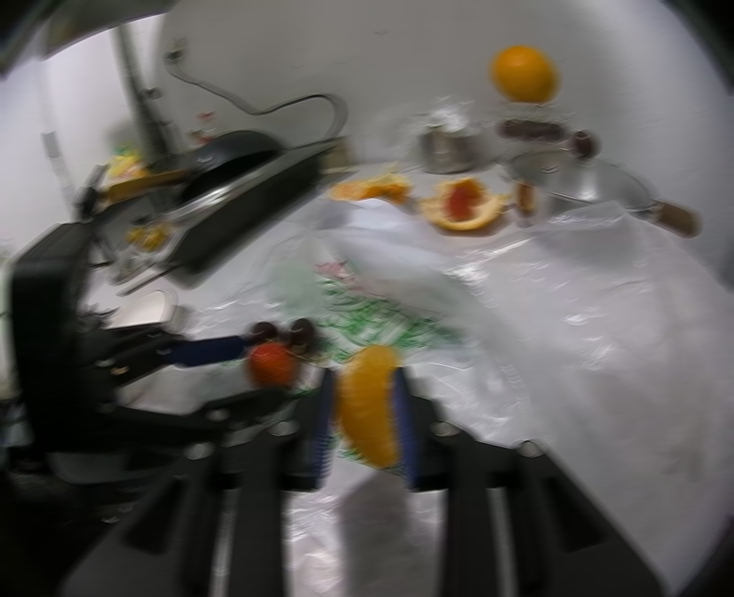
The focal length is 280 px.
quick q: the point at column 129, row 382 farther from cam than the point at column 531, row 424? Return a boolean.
true
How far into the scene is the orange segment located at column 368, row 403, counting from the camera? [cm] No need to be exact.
11 centimetres
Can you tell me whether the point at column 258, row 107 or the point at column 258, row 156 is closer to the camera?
the point at column 258, row 156
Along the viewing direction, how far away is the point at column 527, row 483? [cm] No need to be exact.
5 centimetres
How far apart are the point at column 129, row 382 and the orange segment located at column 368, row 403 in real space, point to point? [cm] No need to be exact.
15 centimetres
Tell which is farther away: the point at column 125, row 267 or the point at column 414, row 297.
the point at column 125, row 267
